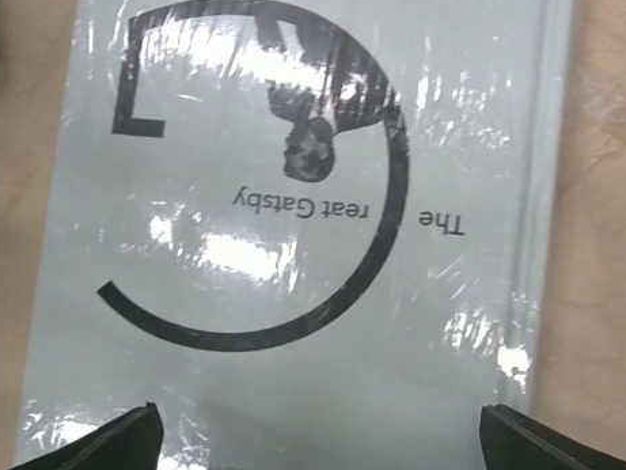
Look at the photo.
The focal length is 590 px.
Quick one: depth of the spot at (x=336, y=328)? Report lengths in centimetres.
Approximately 16.9 cm.

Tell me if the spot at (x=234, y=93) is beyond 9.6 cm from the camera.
yes

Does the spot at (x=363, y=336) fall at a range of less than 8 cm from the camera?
no

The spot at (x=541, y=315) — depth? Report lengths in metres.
Close to 0.177 m.

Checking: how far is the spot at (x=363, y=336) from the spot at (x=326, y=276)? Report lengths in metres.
Roughly 0.020 m in a straight line.

